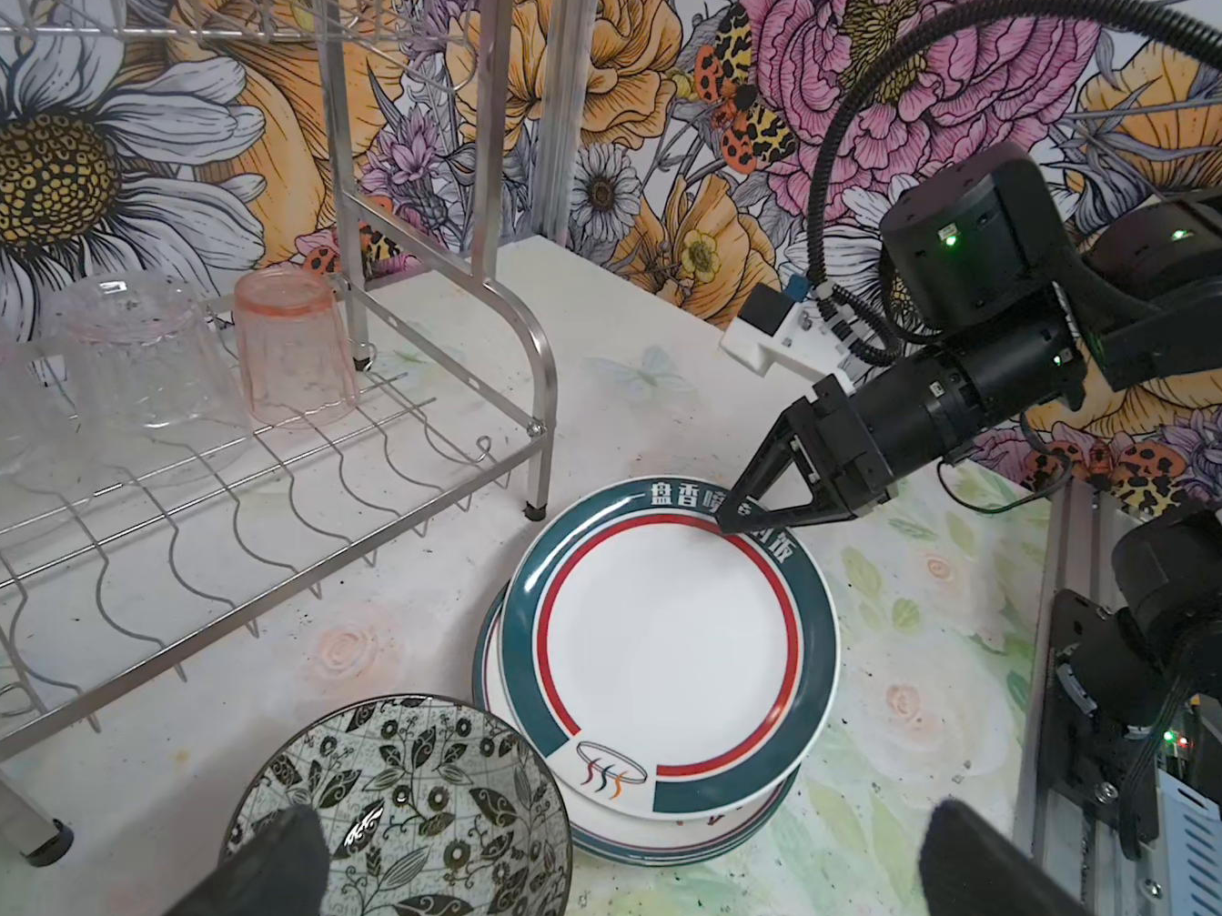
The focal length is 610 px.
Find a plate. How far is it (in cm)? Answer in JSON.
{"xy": [664, 629], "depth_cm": 38.8}
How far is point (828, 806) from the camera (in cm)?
36.4
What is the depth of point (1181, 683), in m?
0.40
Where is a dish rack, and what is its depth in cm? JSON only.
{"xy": [100, 590], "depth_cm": 36.5}
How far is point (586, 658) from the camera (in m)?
0.37
